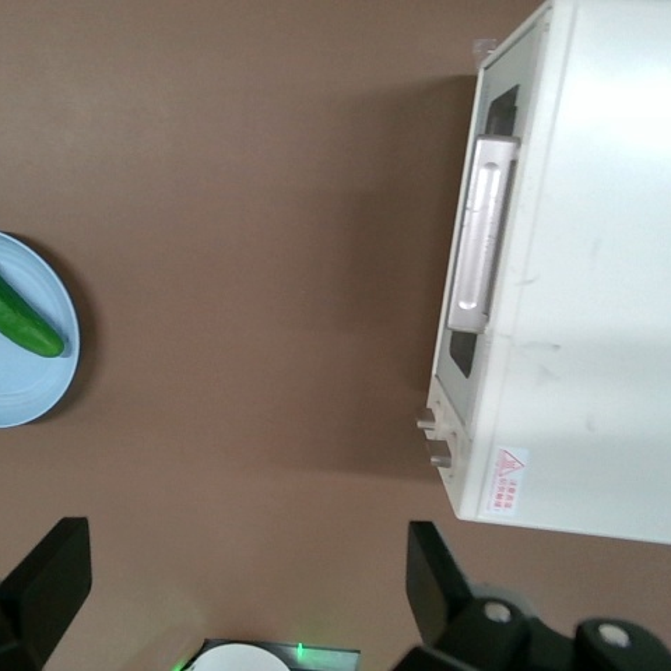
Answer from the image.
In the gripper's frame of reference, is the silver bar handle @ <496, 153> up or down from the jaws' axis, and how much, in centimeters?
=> up: 14.7 cm
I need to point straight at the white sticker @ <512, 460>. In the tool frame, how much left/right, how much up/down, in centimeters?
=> right: 16.6 cm; down: 6.5 cm
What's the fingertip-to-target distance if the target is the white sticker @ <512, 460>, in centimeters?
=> 28.7 cm
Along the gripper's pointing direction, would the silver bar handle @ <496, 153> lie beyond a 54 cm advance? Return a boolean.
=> false
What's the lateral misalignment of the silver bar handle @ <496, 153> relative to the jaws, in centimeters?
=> right: 14.3 cm
